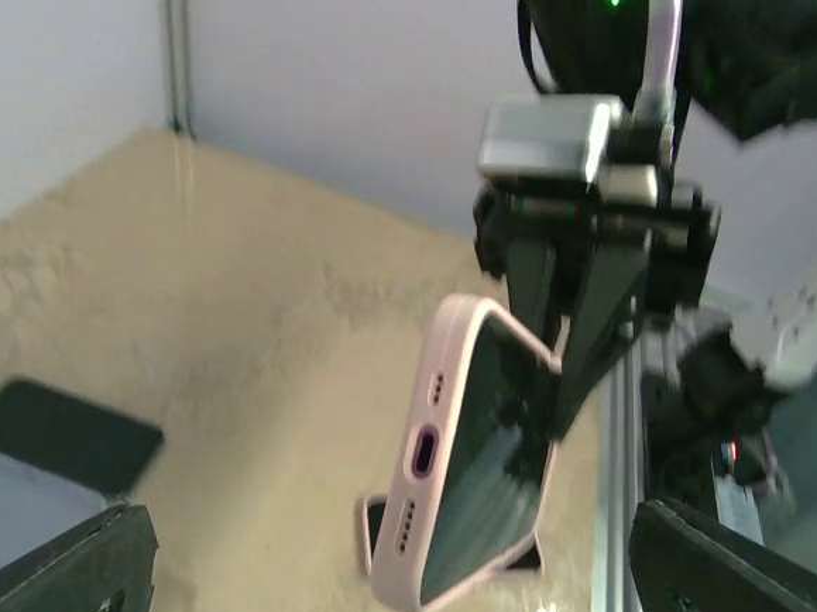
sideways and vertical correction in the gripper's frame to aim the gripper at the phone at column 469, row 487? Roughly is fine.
It's 2 centimetres right and 2 centimetres down.
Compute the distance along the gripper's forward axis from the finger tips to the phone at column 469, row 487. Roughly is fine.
The phone at column 469, row 487 is 4 centimetres ahead.
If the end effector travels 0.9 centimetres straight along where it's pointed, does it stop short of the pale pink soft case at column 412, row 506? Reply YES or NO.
YES.
